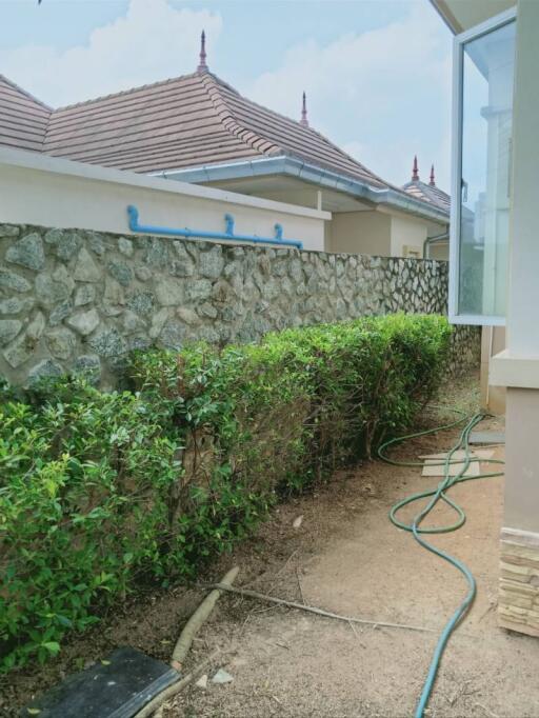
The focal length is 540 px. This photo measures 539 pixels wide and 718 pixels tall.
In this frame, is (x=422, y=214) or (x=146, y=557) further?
(x=422, y=214)

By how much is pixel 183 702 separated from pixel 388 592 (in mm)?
1262

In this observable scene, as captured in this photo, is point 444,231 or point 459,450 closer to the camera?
point 459,450

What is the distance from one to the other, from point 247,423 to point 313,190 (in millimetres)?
5792

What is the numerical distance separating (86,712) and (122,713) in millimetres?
129

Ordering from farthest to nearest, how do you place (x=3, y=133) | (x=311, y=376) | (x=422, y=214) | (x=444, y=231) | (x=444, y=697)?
1. (x=444, y=231)
2. (x=422, y=214)
3. (x=3, y=133)
4. (x=311, y=376)
5. (x=444, y=697)

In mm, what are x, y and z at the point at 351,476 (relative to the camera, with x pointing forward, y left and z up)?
(4793, -723, -1040)

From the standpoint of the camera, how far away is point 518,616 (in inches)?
99.0

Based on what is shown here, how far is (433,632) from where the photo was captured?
2.55 metres

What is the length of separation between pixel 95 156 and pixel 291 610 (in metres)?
8.27

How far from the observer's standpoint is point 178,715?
2062 mm

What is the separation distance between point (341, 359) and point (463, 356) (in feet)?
21.2

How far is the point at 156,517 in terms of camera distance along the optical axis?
8.12 ft

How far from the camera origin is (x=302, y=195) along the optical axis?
8328mm

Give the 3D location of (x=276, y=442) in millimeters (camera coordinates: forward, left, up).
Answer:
(3535, -45, -547)

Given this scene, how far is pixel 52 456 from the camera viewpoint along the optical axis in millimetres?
2410

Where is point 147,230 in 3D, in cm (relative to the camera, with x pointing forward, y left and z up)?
(486, 109, 116)

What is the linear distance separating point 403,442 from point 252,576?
3.15 meters

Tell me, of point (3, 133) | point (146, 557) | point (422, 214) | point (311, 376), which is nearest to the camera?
point (146, 557)

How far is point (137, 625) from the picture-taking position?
257cm

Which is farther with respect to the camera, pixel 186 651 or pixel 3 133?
pixel 3 133

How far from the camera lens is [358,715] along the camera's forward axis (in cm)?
205

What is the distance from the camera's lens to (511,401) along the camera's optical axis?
98.2 inches
